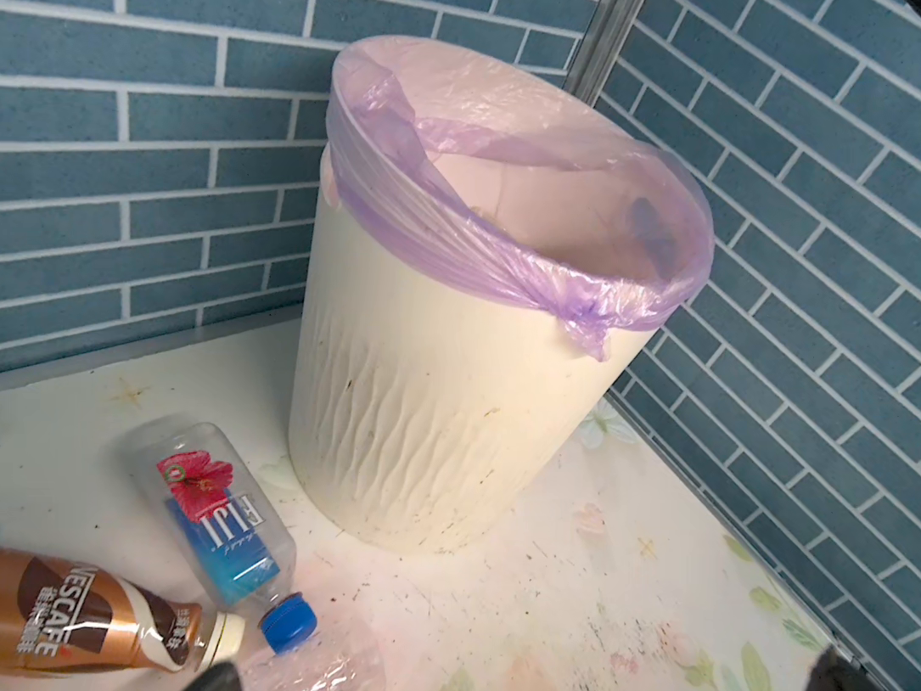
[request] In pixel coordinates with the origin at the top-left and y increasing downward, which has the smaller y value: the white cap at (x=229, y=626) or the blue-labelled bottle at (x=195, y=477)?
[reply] the blue-labelled bottle
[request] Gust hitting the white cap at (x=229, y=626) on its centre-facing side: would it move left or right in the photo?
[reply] left
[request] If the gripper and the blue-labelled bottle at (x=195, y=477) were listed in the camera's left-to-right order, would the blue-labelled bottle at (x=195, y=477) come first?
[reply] yes
